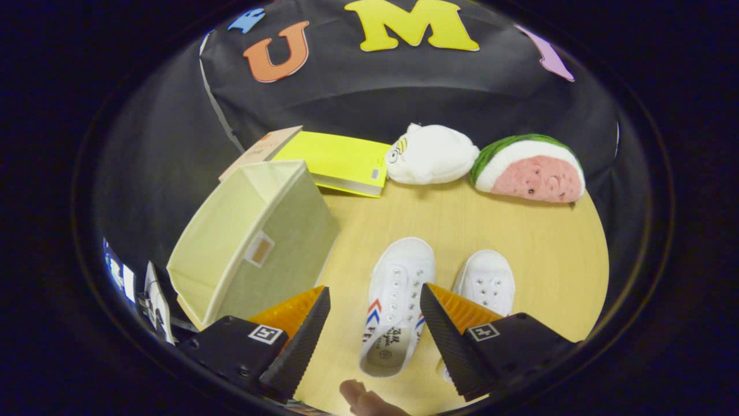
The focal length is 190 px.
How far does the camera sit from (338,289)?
27.8 centimetres

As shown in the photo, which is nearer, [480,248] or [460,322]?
[460,322]

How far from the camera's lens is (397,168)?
15.00 inches

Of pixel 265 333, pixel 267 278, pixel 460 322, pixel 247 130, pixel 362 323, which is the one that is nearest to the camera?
pixel 265 333

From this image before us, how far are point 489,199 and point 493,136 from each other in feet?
1.138

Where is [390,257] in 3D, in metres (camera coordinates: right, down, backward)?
(0.022, 0.073, -0.255)

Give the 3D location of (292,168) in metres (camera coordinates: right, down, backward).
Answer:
(-0.125, -0.077, -0.255)

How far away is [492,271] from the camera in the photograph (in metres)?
0.207

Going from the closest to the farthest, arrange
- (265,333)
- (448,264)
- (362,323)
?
1. (265,333)
2. (362,323)
3. (448,264)

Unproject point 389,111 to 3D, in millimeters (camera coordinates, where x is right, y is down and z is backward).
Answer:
(50, -385, -532)

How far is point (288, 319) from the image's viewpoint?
8.4cm

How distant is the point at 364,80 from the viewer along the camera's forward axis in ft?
1.456

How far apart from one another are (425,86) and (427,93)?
0.096ft

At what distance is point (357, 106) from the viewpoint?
533mm

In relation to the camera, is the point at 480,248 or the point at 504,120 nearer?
the point at 480,248

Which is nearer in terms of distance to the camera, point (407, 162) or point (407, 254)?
point (407, 254)

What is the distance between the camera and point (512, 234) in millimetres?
296

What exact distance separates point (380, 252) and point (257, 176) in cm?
28.5

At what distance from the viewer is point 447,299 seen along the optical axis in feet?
0.364

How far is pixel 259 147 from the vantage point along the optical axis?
0.456 m

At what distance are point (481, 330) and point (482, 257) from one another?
197 millimetres

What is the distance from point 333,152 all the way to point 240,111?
60.2 cm

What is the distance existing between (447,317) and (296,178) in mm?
238
